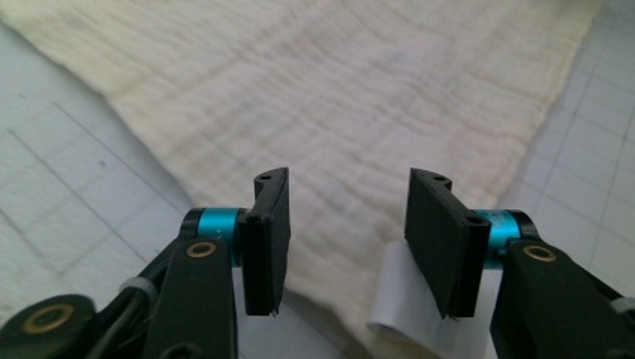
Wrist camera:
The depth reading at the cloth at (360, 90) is 16.6 cm.
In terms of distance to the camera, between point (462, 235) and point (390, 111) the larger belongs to point (390, 111).
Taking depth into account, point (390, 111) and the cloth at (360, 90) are 1.9 cm apart.
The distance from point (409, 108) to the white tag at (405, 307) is 10.5 cm.
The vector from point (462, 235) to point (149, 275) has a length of 6.7 cm.
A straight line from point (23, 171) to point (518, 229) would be 16.9 cm long.
